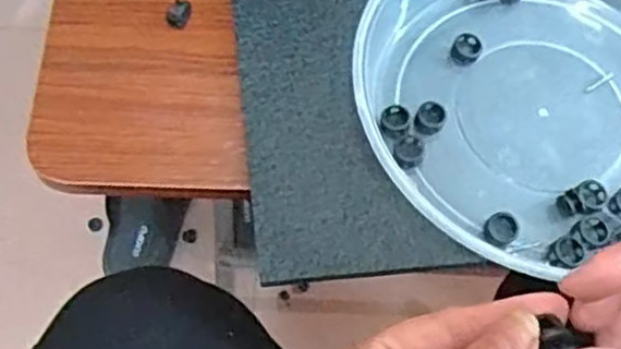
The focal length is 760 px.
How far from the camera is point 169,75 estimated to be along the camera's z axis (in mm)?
482

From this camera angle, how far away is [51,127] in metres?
0.462

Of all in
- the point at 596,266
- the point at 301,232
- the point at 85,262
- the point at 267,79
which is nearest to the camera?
the point at 596,266

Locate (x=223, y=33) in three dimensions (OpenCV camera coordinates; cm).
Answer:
(-5.7, -9.2, 49.7)

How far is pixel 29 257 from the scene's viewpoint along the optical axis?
1034 millimetres

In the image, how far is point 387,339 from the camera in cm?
28.0

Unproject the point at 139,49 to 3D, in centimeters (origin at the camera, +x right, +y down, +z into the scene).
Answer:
(-11.2, -8.2, 49.6)

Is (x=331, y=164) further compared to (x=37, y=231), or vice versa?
(x=37, y=231)

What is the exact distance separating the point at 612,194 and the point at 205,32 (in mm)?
269

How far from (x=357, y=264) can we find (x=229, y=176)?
0.092m

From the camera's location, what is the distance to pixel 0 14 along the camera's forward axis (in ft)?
4.343

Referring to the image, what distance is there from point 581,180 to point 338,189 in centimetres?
13.9

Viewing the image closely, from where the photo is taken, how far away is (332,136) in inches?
17.56

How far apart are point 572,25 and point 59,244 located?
768 mm

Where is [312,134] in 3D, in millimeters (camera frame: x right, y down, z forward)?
(1, -23, 447)

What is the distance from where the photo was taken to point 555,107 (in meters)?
0.461

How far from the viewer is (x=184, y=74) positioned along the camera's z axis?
48.1cm

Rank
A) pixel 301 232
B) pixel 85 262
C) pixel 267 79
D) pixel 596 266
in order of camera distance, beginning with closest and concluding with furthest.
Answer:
pixel 596 266 → pixel 301 232 → pixel 267 79 → pixel 85 262

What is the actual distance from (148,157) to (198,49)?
0.085 metres

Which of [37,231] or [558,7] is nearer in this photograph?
[558,7]

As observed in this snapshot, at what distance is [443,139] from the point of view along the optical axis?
0.446 metres

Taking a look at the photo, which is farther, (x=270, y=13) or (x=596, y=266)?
(x=270, y=13)

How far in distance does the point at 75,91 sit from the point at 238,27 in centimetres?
11.0
